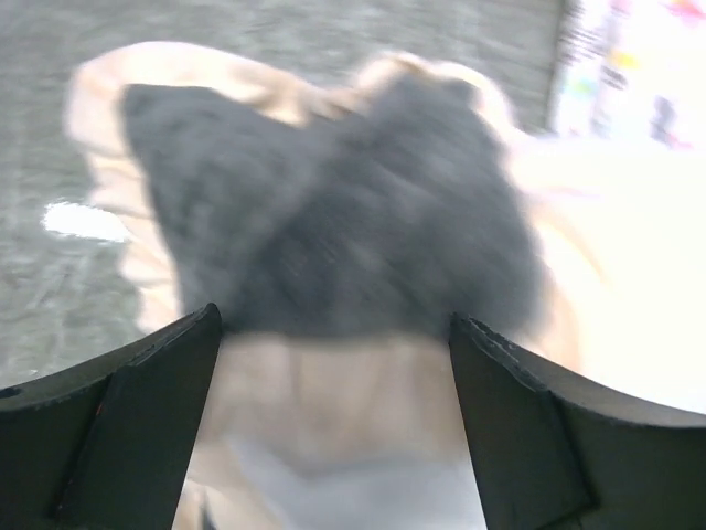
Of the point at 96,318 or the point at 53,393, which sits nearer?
the point at 53,393

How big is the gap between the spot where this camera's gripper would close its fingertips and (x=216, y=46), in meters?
0.314

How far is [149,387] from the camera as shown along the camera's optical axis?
0.324ft

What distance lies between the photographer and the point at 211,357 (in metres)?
0.141

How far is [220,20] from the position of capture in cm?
36.4

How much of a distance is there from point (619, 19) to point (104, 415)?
561mm

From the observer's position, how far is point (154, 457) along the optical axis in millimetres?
102

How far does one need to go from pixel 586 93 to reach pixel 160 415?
514 millimetres

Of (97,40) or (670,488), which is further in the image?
(97,40)

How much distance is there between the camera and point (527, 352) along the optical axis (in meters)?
0.105

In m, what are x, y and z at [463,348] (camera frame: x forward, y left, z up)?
(0.130, -0.034, -0.024)

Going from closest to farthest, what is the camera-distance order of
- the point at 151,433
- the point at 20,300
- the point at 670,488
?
the point at 670,488, the point at 151,433, the point at 20,300

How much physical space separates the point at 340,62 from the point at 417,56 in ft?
0.273

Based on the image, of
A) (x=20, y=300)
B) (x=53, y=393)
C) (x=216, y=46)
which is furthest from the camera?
(x=216, y=46)

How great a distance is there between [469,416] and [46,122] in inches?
14.24

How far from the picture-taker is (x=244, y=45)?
1.213 feet

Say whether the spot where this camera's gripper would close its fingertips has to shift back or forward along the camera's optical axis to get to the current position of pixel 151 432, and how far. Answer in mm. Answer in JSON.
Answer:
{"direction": "back", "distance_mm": 49}

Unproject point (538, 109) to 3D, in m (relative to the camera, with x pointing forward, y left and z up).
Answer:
(0.474, -0.207, 0.174)

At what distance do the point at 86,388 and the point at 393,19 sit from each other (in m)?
0.439

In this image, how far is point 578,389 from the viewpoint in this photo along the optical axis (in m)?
0.082

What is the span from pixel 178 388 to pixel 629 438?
0.333 feet

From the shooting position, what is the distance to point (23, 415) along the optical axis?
6.2cm

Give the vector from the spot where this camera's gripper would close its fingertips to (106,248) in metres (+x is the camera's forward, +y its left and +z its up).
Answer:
(0.182, 0.184, 0.032)

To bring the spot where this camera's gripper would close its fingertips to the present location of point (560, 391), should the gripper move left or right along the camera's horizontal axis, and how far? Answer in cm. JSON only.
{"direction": "right", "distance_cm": 4.5}

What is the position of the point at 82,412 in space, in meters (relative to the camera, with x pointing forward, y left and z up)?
(0.074, 0.047, -0.025)

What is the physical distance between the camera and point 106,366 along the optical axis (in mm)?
92

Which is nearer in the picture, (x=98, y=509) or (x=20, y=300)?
(x=98, y=509)
